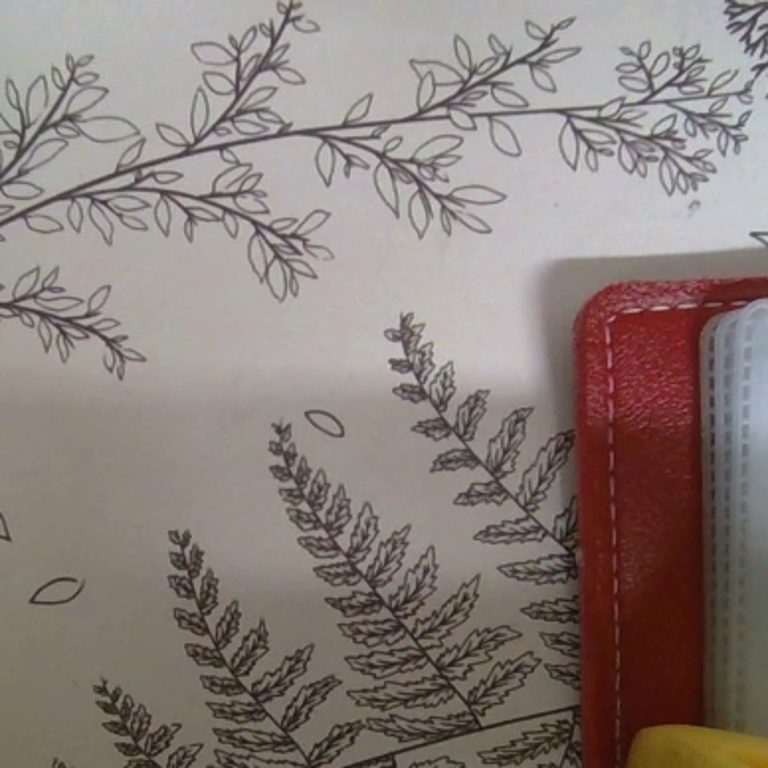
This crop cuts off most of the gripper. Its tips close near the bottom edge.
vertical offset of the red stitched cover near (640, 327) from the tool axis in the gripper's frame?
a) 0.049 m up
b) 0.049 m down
a
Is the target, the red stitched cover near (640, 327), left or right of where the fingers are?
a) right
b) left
a
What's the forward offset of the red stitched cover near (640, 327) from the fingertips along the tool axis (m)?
0.018 m
